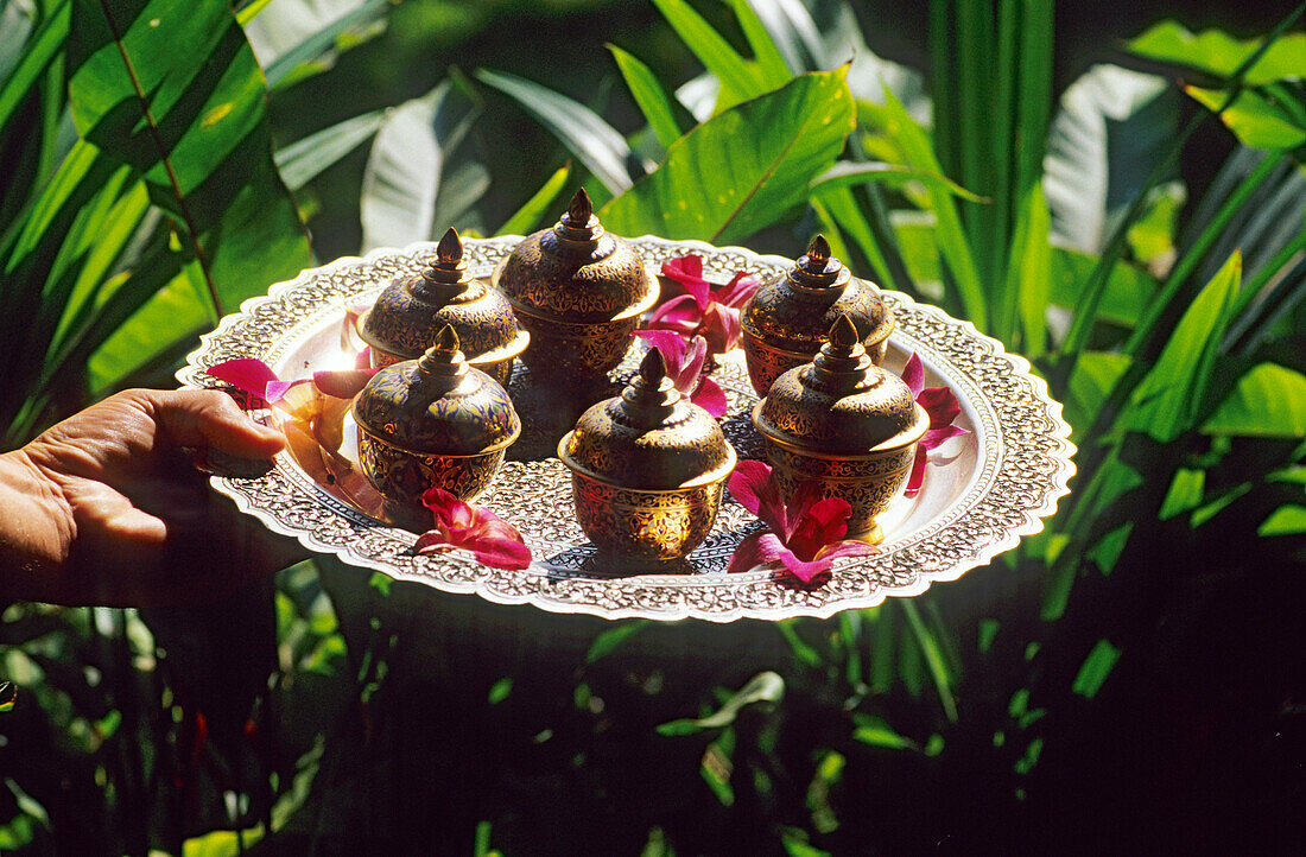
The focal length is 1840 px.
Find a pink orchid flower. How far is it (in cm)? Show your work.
Location: (310, 419)
Opposite edges: (252, 359), (382, 507)
Apparent size = sqrt((382 - 252)^2 + (507 - 359)^2) = 197 px
True size ≈ 9.6 cm
Distance from the camera = focal length * true size / apparent size = 1840 * 9.6 / 197 = 89.7 cm
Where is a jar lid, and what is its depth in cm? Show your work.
Location: (648, 437)
Opposite edges: (566, 432), (733, 449)
Apparent size = sqrt((733 - 566)^2 + (449 - 432)^2) = 168 px
True size ≈ 7.2 cm
Distance from the camera = focal length * true size / apparent size = 1840 * 7.2 / 168 = 78.9 cm
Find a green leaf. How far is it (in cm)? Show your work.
Location: (741, 166)
Opposite edges: (621, 234), (850, 101)
Apparent size = sqrt((850 - 621)^2 + (234 - 101)^2) = 265 px
True size ≈ 15.8 cm
Distance from the camera = focal length * true size / apparent size = 1840 * 15.8 / 265 = 109.7 cm
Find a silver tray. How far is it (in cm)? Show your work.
Location: (537, 484)
Opposite edges: (178, 374), (1066, 492)
Apparent size = sqrt((1066 - 178)^2 + (492 - 374)^2) = 896 px
True size ≈ 42.0 cm
Distance from the camera = focal length * true size / apparent size = 1840 * 42.0 / 896 = 86.2 cm
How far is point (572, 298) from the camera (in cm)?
90.9
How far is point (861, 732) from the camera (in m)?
1.119
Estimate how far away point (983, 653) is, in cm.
116.1
